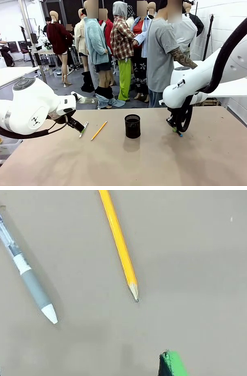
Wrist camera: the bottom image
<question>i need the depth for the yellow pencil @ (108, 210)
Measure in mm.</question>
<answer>It's about 251 millimeters away.</answer>
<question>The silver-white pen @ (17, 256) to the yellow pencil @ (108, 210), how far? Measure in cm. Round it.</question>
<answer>They're about 9 centimeters apart.</answer>
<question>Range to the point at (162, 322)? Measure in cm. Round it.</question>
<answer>The camera is 25 centimeters from the point at (162, 322).</answer>
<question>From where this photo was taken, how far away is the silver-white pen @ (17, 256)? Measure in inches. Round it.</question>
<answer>I'd estimate 10 inches.</answer>
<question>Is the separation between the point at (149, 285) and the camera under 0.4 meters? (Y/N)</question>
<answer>Y</answer>
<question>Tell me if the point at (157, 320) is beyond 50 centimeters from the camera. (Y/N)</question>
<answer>N</answer>
